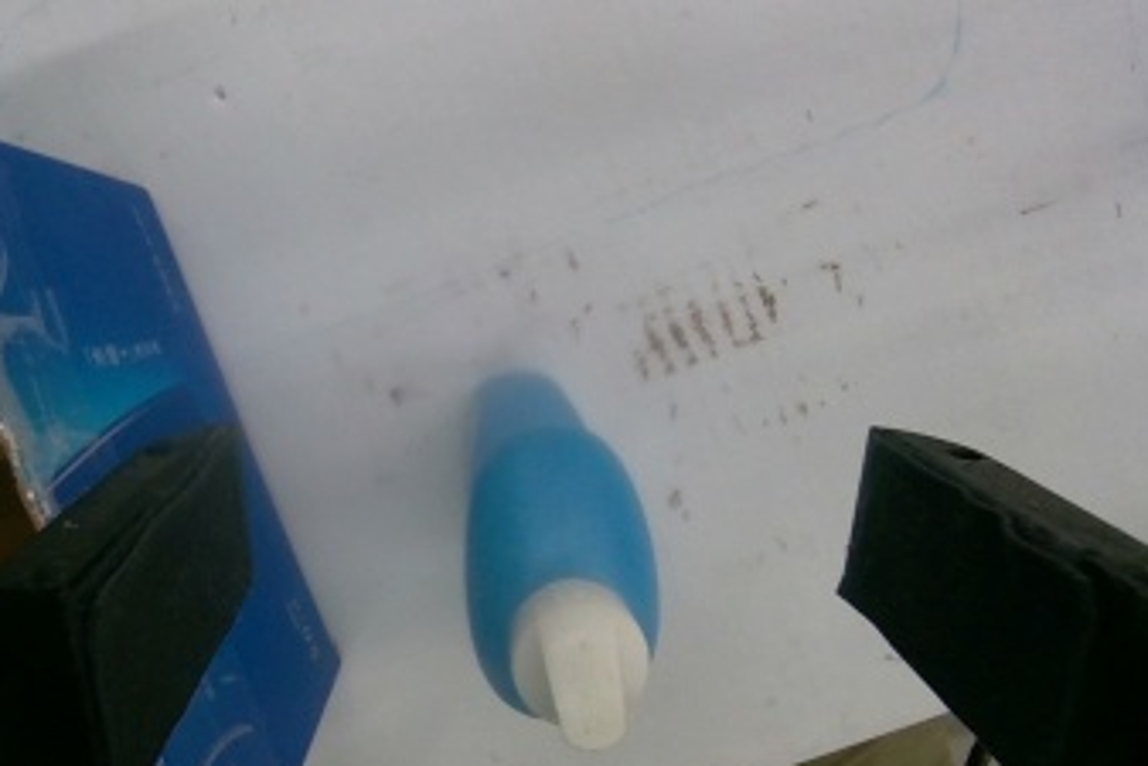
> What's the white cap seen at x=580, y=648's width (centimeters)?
3.1 cm
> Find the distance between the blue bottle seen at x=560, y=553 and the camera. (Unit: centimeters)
19.3 cm
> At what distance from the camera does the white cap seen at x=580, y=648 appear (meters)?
0.168 m
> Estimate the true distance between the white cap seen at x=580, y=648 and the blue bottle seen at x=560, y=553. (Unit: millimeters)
30 mm
